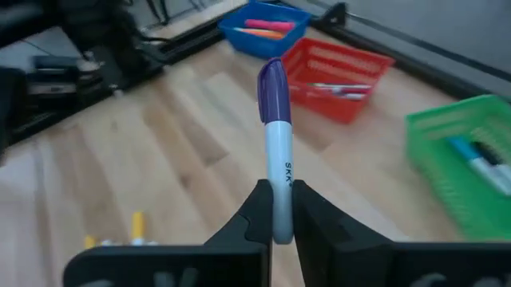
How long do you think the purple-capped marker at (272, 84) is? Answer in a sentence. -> In real life, the purple-capped marker at (272, 84) is about 3.1 in long.
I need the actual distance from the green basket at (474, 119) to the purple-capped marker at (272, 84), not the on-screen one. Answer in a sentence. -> Taking depth into account, the green basket at (474, 119) and the purple-capped marker at (272, 84) are 13.3 in apart.
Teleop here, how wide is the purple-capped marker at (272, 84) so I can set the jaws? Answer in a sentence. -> The real width of the purple-capped marker at (272, 84) is roughly 0.4 in.
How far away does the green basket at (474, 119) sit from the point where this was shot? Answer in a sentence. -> The green basket at (474, 119) appears at a camera distance of 12.7 in.
